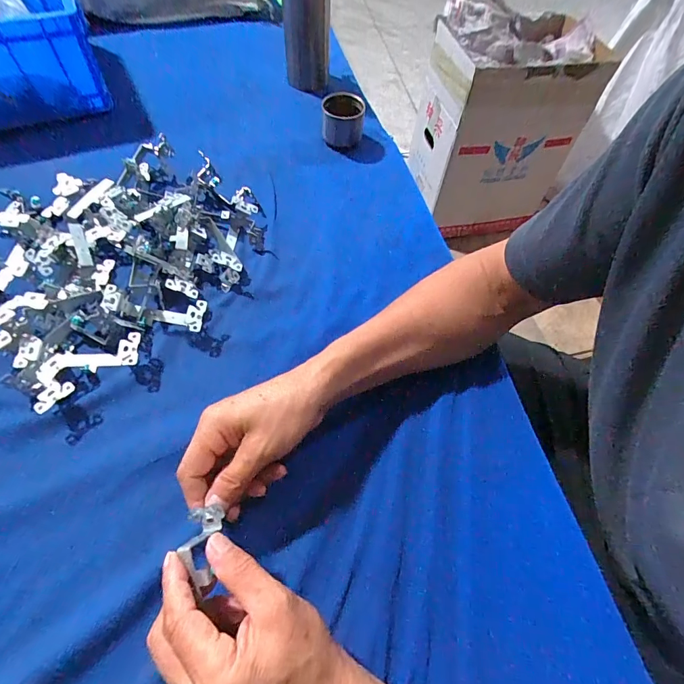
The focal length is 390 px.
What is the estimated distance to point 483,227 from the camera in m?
1.300

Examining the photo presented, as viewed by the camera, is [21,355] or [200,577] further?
[21,355]

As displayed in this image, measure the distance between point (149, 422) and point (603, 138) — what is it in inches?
61.44

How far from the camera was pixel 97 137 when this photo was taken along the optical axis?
59.9 cm

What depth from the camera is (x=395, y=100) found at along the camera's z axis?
1766 millimetres

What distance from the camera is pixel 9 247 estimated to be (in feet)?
1.460

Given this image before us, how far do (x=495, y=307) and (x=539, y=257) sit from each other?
0.221 feet

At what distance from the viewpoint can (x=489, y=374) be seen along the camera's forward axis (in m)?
0.408

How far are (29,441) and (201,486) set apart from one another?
0.185m

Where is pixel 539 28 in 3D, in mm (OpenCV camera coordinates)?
(545, -865, 1076)

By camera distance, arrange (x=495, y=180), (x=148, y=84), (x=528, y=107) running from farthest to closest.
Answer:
(x=495, y=180)
(x=528, y=107)
(x=148, y=84)

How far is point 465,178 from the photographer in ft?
3.691

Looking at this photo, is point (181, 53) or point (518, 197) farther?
point (518, 197)

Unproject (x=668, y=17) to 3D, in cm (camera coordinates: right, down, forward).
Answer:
(91.3, -90.7, 109.1)

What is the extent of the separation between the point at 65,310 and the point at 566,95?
1.142m

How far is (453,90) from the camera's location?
0.944m

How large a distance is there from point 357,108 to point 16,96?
45.2cm

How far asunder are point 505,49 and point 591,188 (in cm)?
107.5

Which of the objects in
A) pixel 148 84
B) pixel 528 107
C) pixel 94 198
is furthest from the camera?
pixel 528 107

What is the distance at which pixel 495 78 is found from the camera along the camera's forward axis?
34.06 inches

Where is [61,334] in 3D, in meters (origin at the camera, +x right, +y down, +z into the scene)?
(-0.282, -0.007, 0.393)

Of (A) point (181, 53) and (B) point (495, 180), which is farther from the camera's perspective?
(B) point (495, 180)

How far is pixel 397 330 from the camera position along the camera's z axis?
1.190 feet
